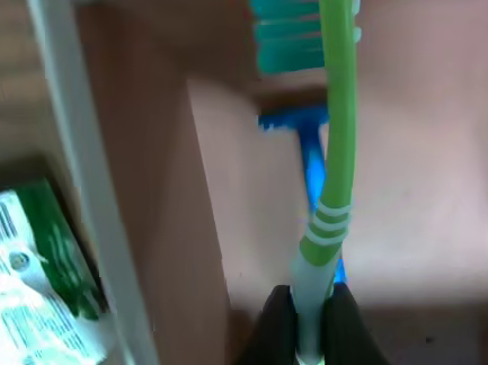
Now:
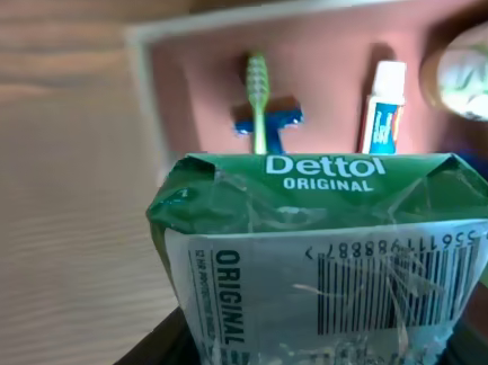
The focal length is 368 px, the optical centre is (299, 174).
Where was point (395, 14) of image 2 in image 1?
out of view
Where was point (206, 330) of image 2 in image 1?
on the gripper
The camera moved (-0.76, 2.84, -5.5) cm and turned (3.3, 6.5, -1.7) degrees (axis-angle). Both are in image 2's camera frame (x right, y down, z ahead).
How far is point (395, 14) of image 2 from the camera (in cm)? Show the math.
Match in image 1: out of view, so can't triangulate
Estimated depth ~ 21.8 cm
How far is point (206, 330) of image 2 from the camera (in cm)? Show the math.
Match in image 1: it moves with the camera, so can't triangulate
Estimated depth ~ 5.8 cm
